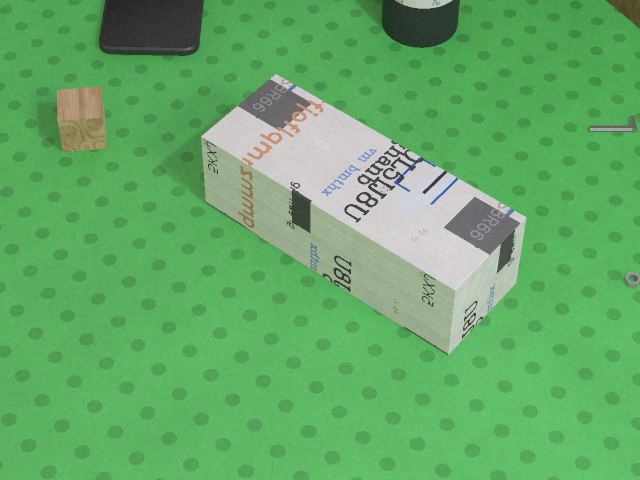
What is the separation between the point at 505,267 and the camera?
1046 millimetres

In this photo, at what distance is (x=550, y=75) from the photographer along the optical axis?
1.214 meters

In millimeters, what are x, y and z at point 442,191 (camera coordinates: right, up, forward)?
(80, 32, 1042)

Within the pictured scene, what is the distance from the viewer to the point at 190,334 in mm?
1052

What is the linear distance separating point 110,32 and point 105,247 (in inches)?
8.30

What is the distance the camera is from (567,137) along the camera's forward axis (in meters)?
1.171

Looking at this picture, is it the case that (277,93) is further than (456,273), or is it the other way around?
(277,93)

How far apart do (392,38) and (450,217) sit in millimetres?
256

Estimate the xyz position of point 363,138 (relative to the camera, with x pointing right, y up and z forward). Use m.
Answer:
(0.029, 0.068, 1.073)

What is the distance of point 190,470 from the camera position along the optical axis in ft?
3.227

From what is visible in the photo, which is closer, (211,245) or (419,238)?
(419,238)

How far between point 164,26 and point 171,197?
172mm

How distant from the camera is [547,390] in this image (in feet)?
3.360

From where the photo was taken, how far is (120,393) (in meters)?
1.021

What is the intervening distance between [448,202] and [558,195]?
0.131m

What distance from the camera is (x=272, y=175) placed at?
1051 millimetres
